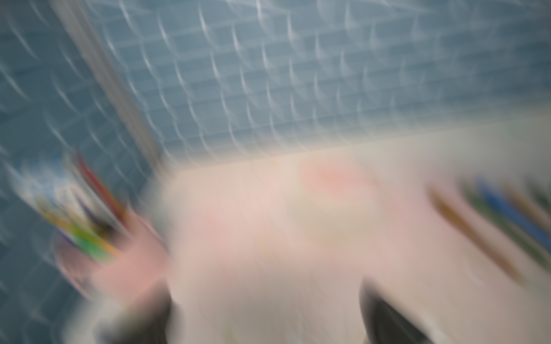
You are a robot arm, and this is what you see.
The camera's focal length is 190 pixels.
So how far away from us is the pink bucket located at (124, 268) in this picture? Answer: approximately 10.0 inches
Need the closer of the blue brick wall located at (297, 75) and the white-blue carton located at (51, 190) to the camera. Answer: the white-blue carton
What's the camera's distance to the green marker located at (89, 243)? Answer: approximately 9.1 inches
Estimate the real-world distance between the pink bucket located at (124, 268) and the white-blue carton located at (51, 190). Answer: approximately 4.6 inches
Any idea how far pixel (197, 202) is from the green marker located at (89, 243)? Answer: approximately 8.1 inches
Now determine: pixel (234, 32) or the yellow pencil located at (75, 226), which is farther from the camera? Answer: pixel (234, 32)
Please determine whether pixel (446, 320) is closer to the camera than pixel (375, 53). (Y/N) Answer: Y
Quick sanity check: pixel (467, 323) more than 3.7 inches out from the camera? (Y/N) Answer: Y
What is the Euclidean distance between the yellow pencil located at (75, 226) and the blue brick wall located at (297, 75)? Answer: approximately 18.6 inches
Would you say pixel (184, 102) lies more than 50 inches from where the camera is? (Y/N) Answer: N
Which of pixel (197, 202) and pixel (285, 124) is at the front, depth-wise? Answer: pixel (197, 202)
